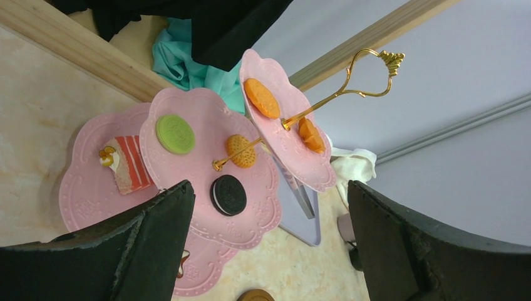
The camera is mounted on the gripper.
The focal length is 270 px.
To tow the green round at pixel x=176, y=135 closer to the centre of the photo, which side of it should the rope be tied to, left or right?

Right

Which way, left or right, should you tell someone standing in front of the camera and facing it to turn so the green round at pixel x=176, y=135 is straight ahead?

Right

